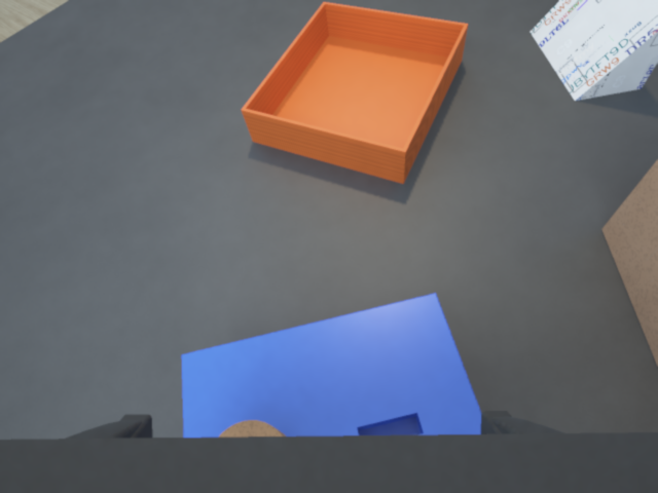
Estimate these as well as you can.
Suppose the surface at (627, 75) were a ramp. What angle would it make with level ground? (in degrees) 90
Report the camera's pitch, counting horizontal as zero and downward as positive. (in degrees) 59
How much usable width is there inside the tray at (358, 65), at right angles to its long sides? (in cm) 10.5
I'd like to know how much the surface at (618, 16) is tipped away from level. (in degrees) 54
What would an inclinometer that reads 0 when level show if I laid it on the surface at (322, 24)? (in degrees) 89
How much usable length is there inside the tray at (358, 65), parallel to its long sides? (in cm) 11.8
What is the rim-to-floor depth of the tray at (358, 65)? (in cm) 2.6
